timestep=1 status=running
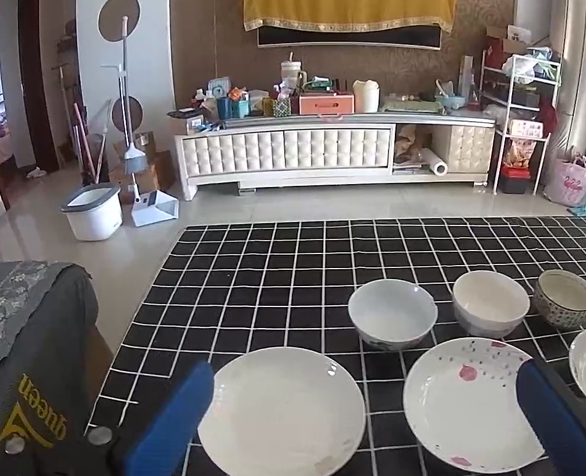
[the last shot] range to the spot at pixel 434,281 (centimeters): 55
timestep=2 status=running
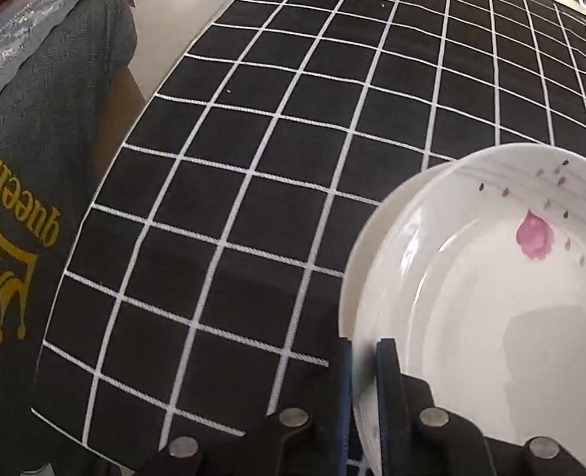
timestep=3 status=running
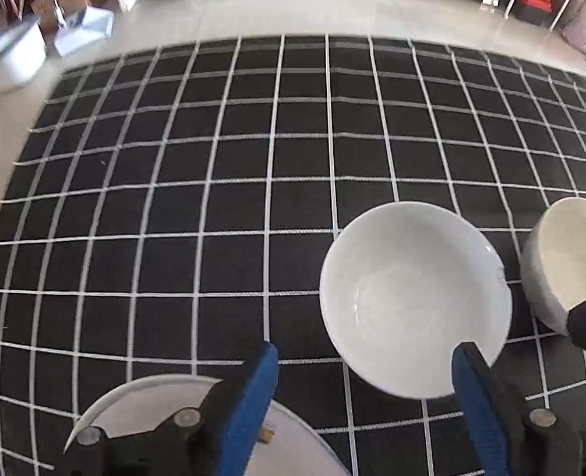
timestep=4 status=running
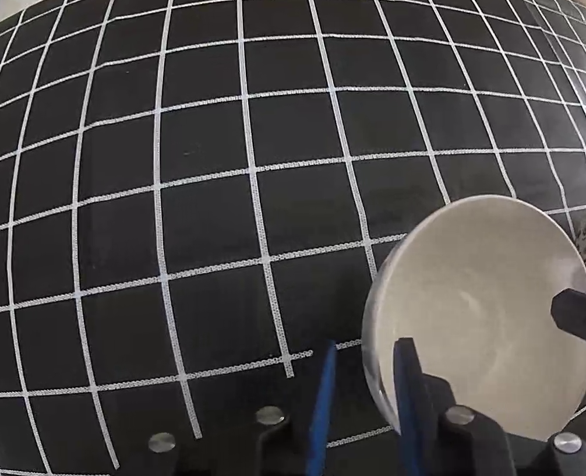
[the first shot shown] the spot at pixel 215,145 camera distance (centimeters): 178
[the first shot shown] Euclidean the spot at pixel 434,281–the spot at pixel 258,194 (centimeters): 148
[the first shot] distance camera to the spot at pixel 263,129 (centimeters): 172
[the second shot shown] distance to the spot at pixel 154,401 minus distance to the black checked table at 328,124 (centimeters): -6
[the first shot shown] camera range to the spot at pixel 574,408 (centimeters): 6
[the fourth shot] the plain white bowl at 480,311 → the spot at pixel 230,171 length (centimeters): 15
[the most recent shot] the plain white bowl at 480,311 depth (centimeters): 16
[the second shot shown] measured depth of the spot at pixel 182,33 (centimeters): 94
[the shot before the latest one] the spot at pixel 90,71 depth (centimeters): 37
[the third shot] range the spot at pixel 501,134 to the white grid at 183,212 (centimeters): 31
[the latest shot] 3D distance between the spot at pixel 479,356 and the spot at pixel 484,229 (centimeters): 7
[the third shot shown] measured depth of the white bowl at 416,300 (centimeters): 22
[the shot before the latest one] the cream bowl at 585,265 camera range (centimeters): 22
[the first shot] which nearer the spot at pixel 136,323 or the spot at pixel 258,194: spot at pixel 136,323
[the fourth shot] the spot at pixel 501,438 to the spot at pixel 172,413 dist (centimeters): 15
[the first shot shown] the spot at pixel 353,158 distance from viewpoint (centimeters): 181
